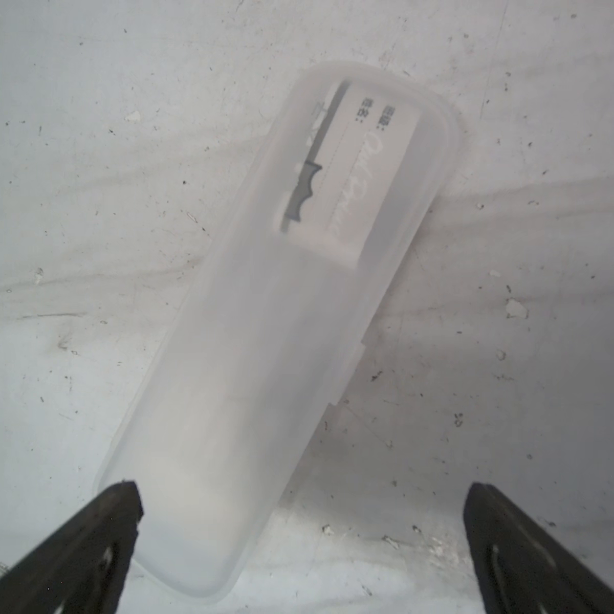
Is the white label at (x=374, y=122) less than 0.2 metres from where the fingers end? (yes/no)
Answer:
Yes
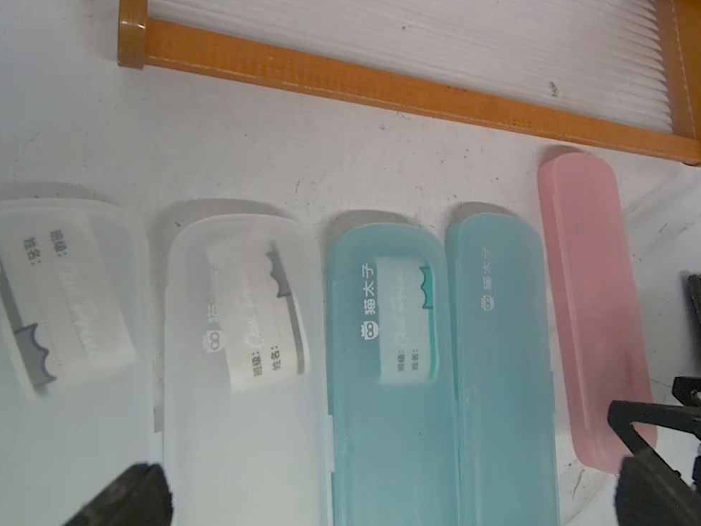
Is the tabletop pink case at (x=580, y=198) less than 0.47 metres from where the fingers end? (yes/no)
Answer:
Yes
